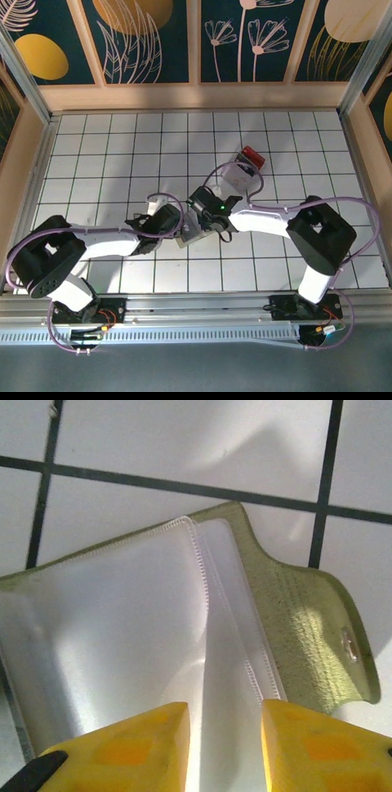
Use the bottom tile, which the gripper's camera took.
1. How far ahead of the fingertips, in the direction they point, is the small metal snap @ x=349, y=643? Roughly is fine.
Close to 2cm.
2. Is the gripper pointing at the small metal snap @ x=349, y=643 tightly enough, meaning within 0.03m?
no
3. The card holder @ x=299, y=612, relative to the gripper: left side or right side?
The card holder @ x=299, y=612? right.
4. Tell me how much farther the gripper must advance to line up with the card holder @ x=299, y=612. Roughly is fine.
3cm along the approach axis.
